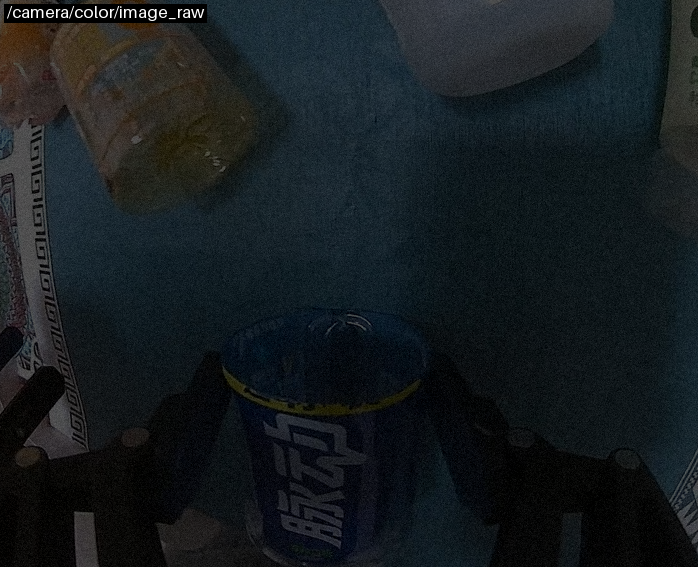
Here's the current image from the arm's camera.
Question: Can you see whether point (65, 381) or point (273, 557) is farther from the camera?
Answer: point (65, 381)

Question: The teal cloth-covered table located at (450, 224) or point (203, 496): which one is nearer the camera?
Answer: the teal cloth-covered table located at (450, 224)

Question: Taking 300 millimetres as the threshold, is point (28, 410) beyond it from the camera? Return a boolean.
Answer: false

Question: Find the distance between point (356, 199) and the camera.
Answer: 136 millimetres

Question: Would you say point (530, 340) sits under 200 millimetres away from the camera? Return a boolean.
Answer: true

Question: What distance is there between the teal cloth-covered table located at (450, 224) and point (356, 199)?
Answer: 35 millimetres

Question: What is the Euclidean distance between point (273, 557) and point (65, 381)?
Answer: 253 millimetres

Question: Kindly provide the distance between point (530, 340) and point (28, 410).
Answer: 219 millimetres

